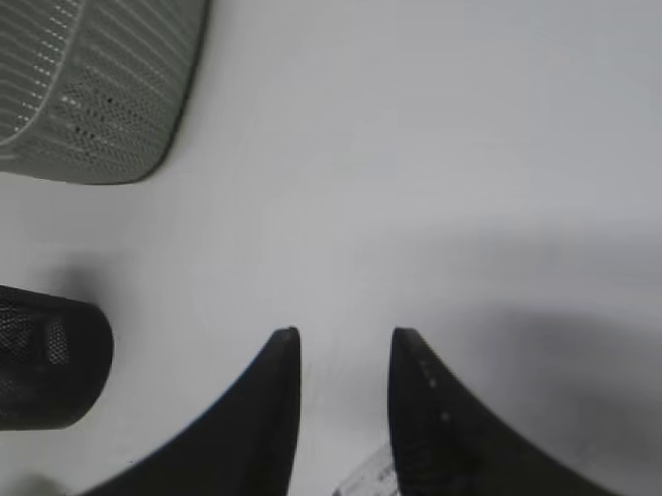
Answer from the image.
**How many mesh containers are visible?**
There are two mesh containers visible.

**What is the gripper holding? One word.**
Nothing.

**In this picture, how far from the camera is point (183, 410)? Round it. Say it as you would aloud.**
Twenty-eight centimetres.

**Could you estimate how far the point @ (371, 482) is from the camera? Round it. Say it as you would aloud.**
Twenty-one centimetres.

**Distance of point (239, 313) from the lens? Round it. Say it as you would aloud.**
Twenty-eight centimetres.

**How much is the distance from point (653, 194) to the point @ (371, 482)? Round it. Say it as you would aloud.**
Sixteen centimetres.

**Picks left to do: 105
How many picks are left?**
There are 105 picks left to do.

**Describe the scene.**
A dark two-fingered gripper is open above a white surface. A grey mesh container is at the top left, with a black mesh container below it at the left edge. Part of a pale object shows near the bottom, between the fingers.

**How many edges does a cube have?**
Twelve edges.

